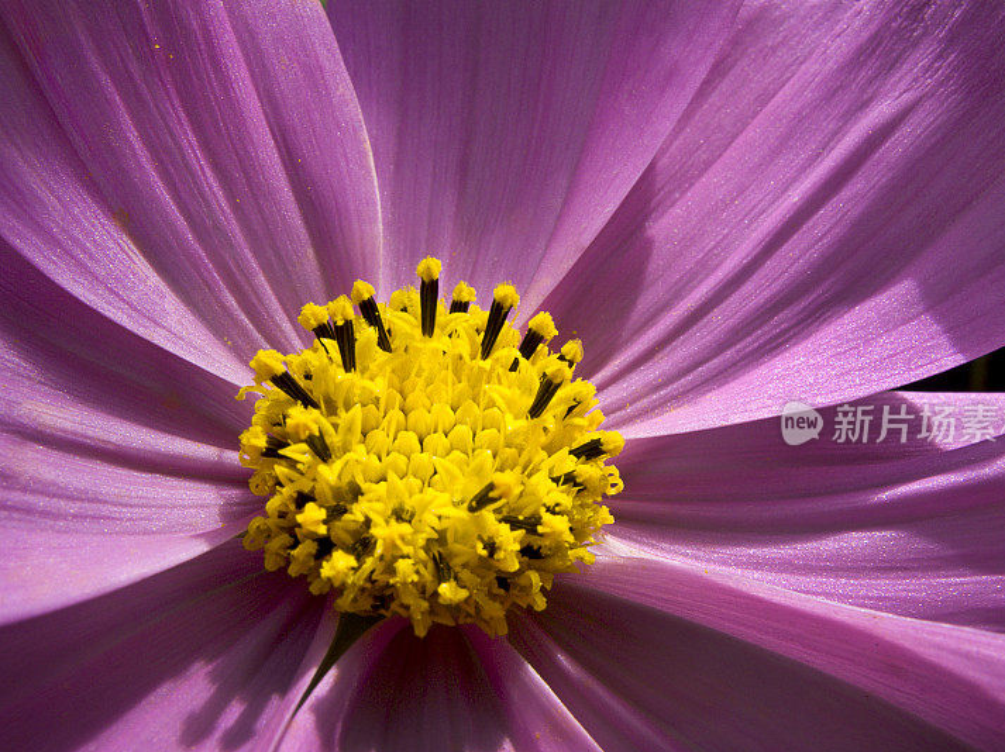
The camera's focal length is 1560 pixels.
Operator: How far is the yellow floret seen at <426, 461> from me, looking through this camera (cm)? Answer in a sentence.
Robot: The yellow floret seen at <426, 461> appears at a camera distance of 6 cm.
